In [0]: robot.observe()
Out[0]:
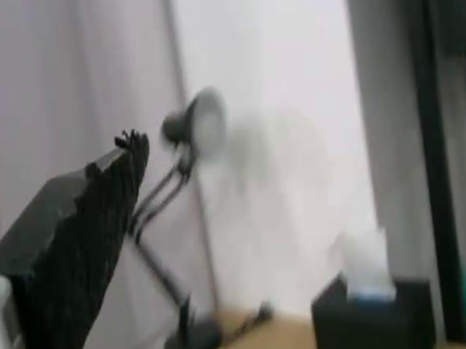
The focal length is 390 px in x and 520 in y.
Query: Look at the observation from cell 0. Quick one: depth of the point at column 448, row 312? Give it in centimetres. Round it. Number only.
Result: 82
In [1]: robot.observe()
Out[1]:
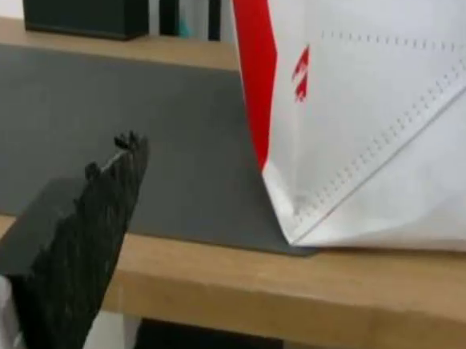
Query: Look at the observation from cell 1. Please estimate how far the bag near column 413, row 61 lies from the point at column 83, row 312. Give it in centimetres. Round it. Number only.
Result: 17
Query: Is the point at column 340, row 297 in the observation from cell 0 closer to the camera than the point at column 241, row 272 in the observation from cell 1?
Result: No
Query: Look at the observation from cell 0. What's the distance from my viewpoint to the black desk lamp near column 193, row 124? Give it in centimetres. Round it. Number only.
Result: 80
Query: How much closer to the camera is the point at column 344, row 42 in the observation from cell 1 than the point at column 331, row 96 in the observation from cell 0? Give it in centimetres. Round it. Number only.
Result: 59
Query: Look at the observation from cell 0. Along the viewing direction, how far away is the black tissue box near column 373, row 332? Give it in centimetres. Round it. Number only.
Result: 67
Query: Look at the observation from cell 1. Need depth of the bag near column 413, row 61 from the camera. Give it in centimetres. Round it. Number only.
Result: 19
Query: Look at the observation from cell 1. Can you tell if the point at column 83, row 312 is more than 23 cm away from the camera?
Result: No
